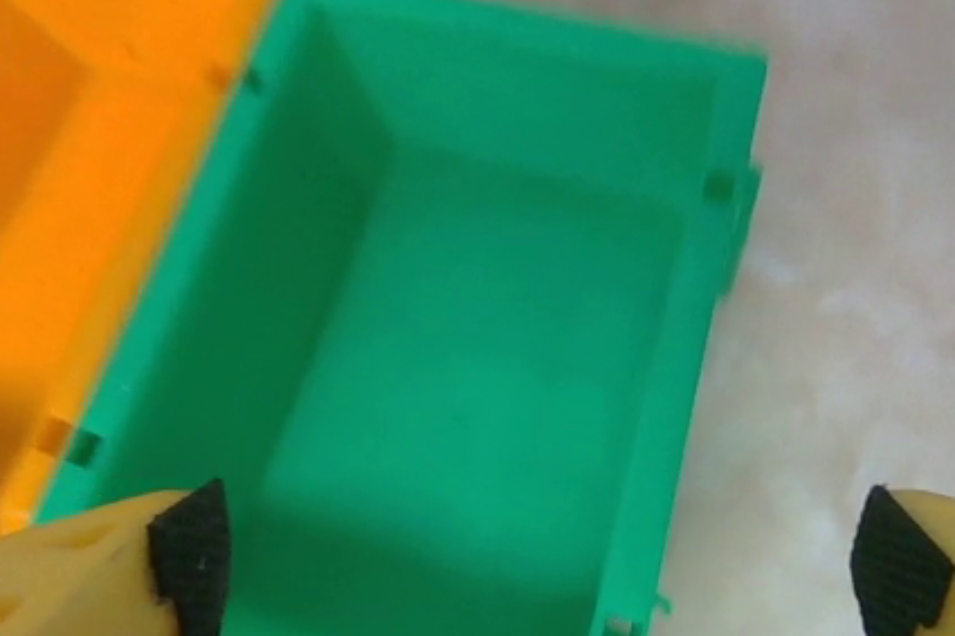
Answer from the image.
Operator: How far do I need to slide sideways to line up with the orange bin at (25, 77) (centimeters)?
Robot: 16.5 left
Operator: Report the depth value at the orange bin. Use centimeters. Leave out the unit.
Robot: 28.6
